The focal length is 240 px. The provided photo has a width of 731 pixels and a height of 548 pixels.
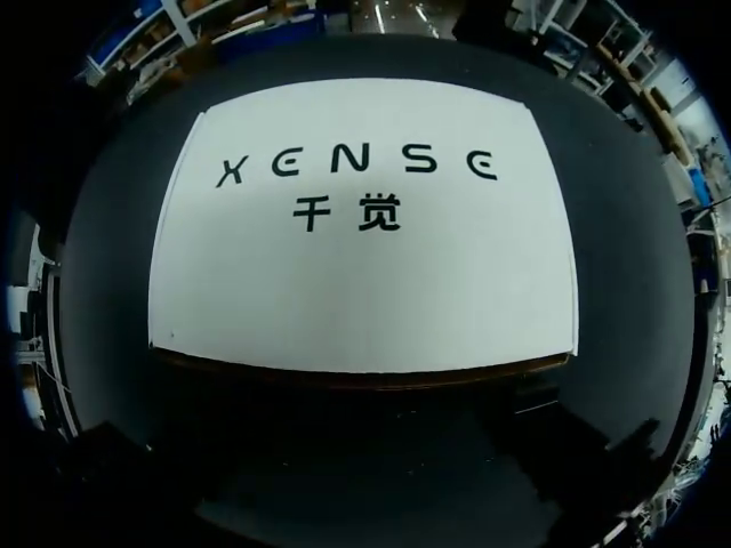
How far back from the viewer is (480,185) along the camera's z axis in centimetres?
9.2

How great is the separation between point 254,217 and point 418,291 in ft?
0.238

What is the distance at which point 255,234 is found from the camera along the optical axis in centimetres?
8.8

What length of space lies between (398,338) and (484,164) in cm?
8.7

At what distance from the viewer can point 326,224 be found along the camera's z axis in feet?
0.288

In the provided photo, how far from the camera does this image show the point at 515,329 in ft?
0.262

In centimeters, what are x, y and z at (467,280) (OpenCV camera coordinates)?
(3.4, -0.1, 8.4)

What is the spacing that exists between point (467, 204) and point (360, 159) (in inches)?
1.93

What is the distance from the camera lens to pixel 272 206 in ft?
0.295

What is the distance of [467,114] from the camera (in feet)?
0.327

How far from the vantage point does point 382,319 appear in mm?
81

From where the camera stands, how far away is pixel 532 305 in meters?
0.082

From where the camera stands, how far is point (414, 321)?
0.081 meters

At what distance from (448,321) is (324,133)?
0.100 m

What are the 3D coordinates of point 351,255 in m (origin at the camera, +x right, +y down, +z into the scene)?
(-0.009, -0.010, 0.085)

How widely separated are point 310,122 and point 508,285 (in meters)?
0.119

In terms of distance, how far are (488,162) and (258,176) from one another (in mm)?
107

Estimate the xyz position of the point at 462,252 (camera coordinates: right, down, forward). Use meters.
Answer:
(0.032, -0.011, 0.086)
